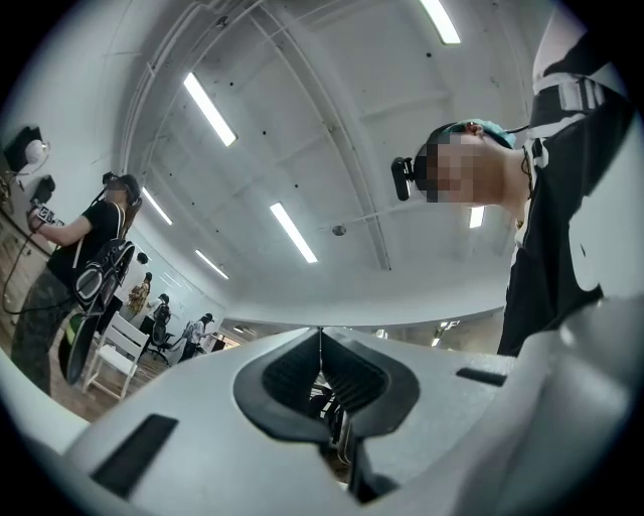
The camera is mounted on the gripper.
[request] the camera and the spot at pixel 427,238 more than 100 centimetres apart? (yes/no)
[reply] yes
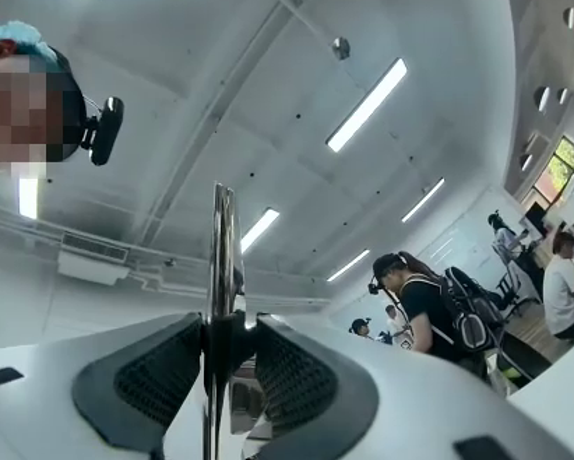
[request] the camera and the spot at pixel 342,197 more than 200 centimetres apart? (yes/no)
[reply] yes
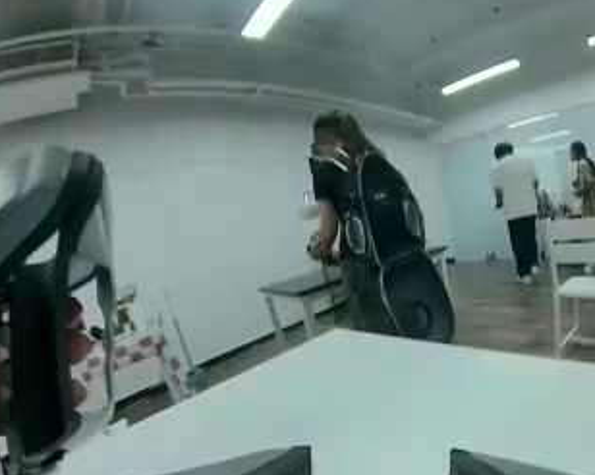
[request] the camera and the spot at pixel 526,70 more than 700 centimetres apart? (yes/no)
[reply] no
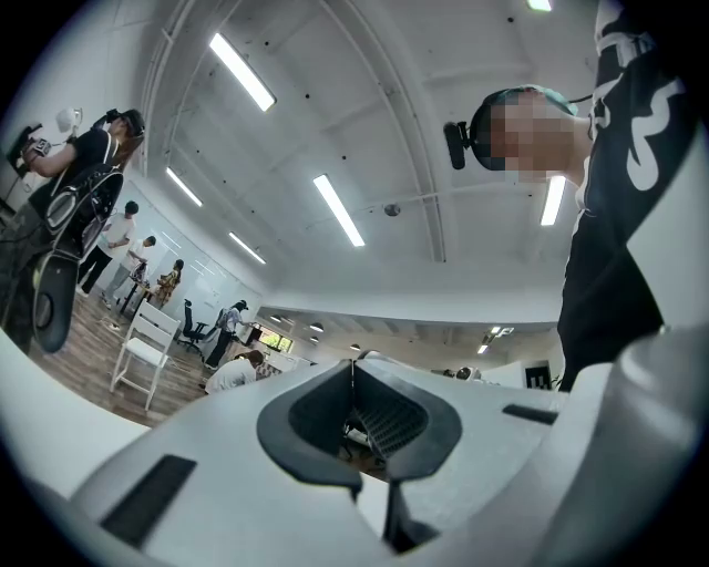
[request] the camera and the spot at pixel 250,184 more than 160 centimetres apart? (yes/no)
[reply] yes
